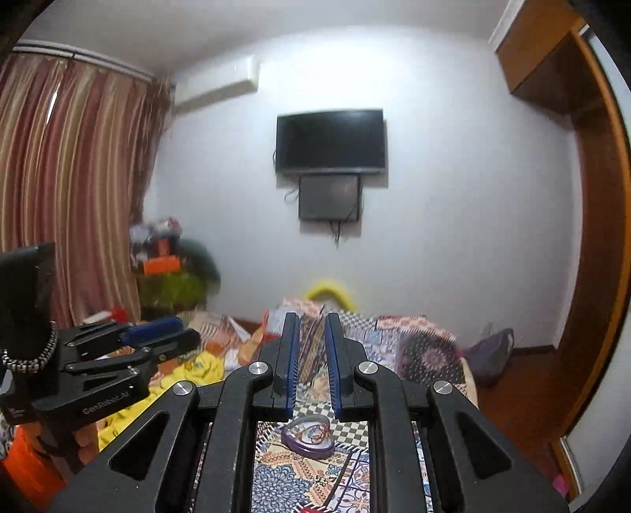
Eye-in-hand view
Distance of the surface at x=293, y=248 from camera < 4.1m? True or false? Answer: True
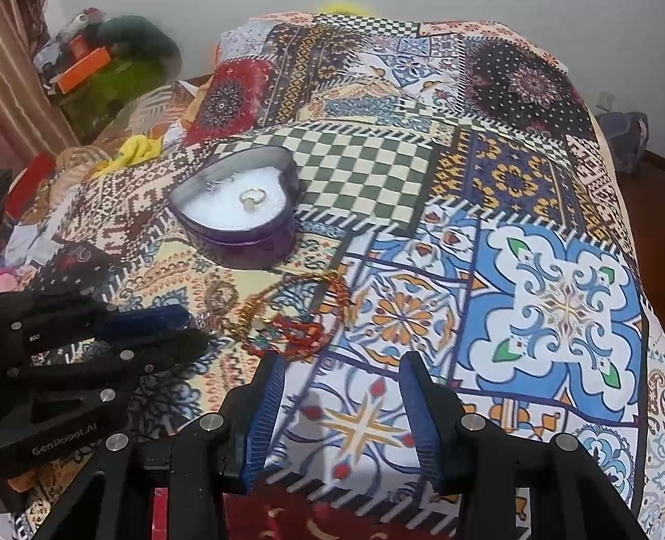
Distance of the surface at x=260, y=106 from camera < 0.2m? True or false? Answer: False
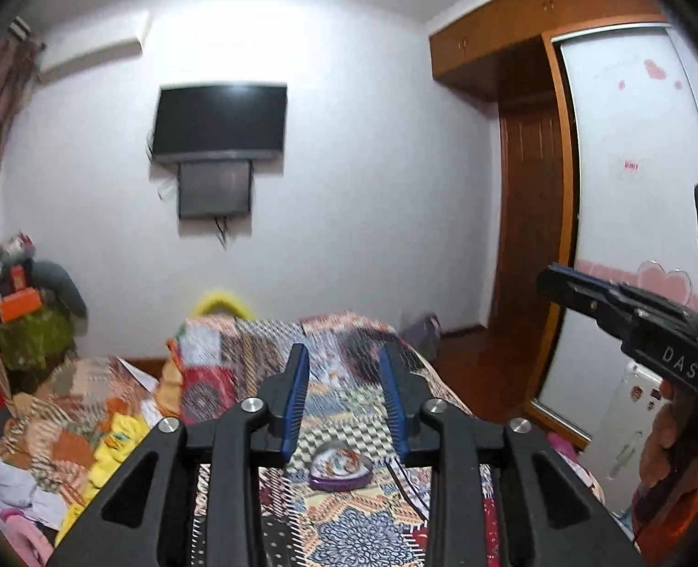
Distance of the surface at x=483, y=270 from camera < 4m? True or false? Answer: True
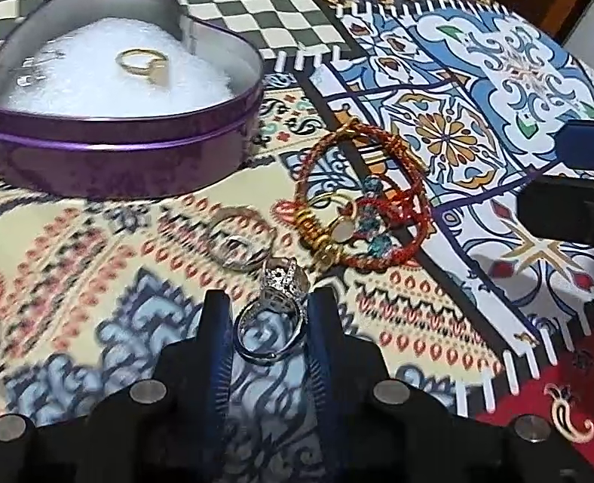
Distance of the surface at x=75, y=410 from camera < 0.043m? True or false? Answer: False
